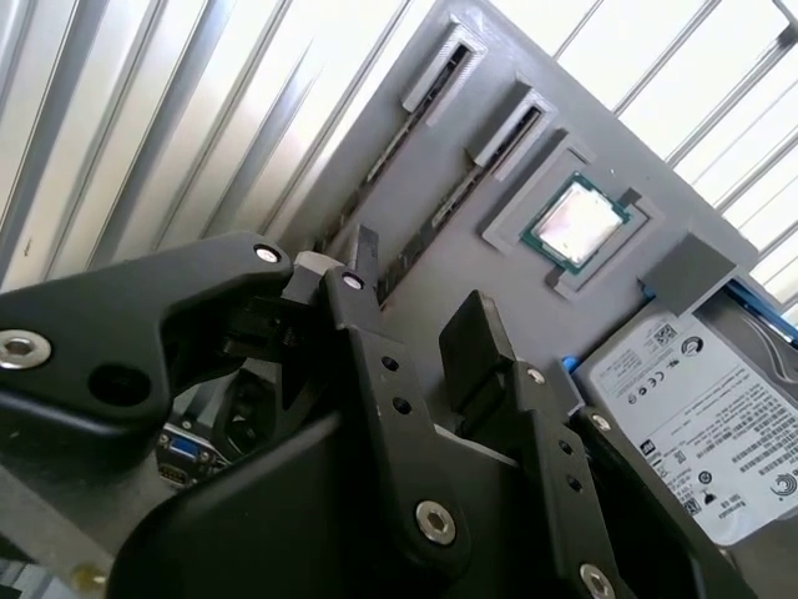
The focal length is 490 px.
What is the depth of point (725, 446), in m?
0.188
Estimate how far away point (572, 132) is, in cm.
21.4
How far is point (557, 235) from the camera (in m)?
0.227
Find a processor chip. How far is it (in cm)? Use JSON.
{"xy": [580, 219], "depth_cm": 22.3}
